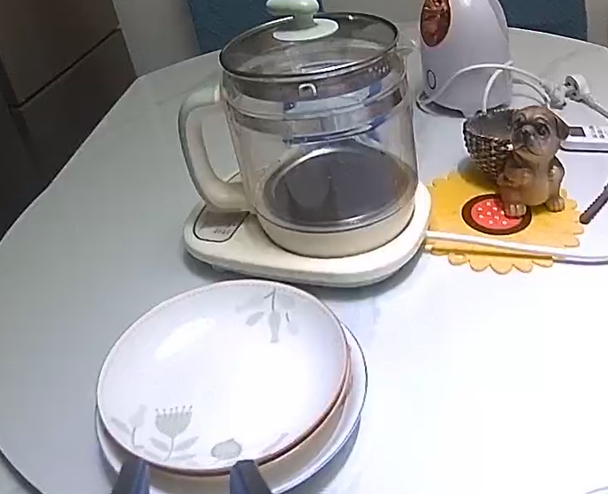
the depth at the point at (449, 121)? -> 822 millimeters
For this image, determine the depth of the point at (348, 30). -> 521 millimeters
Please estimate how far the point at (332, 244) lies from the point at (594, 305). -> 237 millimeters
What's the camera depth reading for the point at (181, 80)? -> 1155 millimeters
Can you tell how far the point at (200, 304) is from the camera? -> 527 millimeters
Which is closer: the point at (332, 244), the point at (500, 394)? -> The point at (500, 394)
